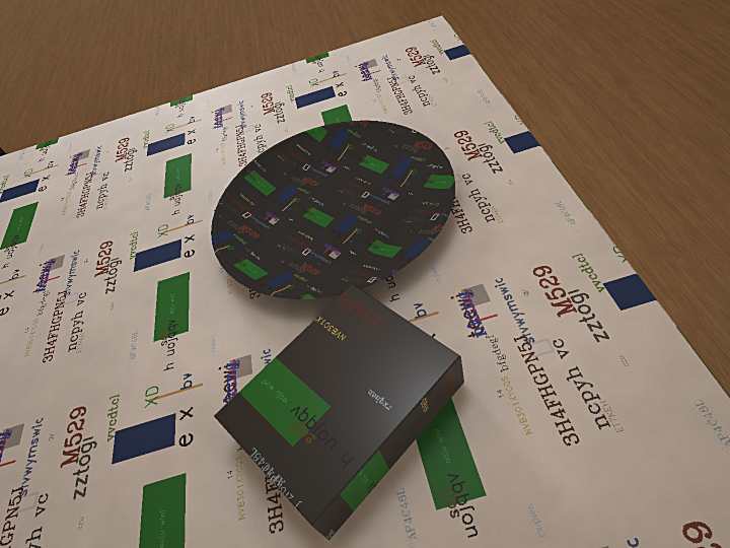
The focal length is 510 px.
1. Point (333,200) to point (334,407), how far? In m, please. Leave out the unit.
0.21
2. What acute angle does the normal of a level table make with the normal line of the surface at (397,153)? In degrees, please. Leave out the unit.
21
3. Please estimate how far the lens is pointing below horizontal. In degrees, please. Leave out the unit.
50
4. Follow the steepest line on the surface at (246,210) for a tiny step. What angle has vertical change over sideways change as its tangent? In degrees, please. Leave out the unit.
21
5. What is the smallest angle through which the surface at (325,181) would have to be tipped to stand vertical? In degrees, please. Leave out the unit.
90
